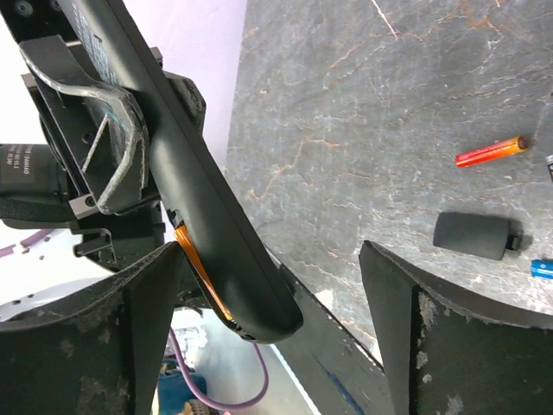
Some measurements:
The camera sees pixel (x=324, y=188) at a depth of 0.399 m.
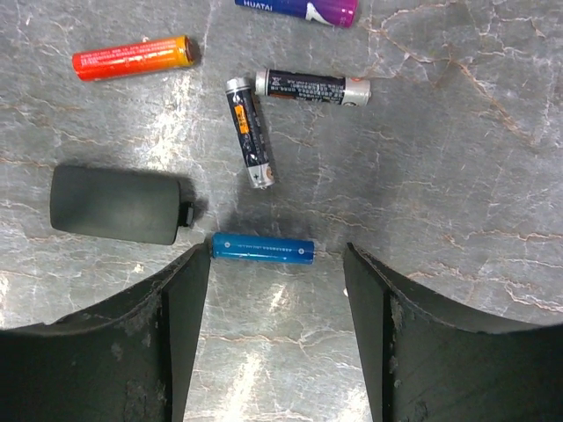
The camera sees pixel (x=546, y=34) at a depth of 0.128 m.
